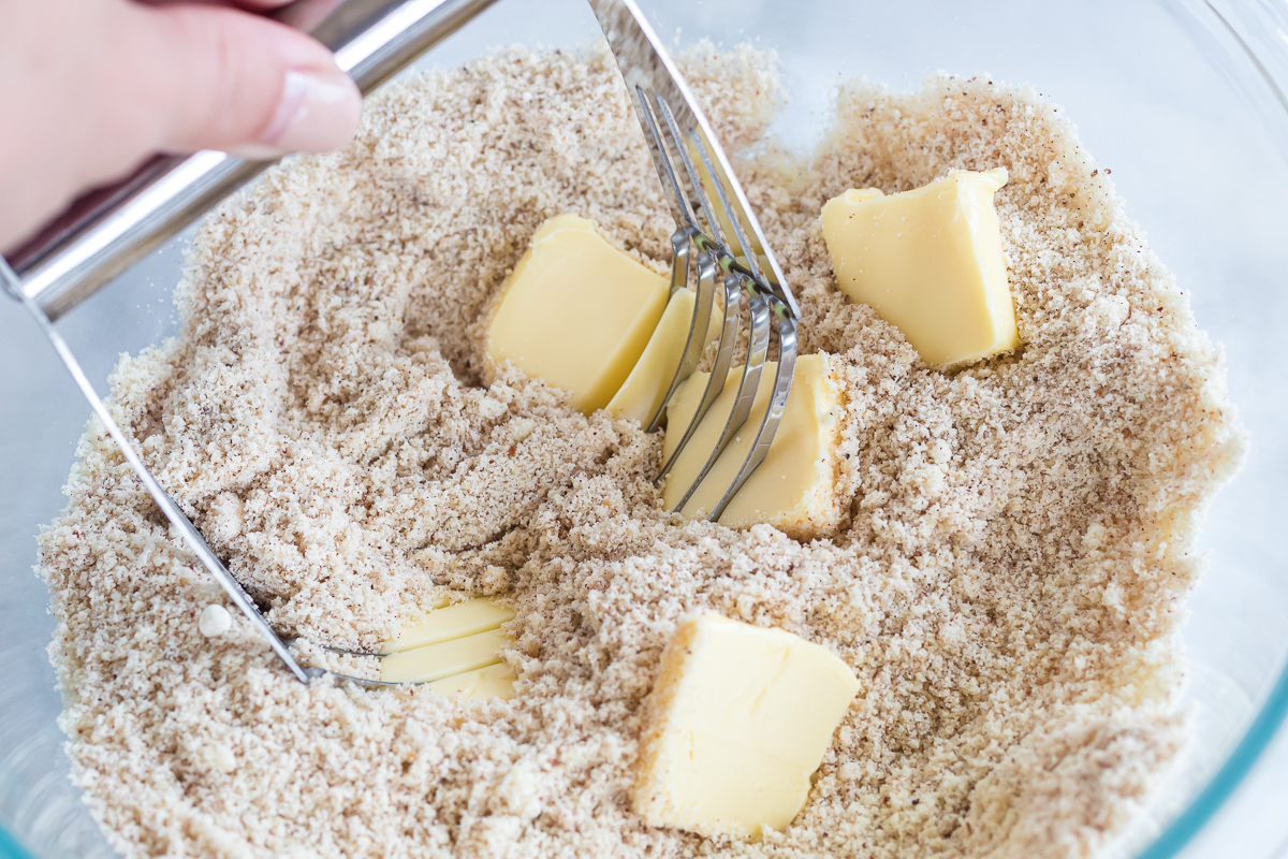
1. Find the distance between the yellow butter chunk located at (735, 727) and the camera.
about 16.3 cm
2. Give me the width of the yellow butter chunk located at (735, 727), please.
about 2.6 cm
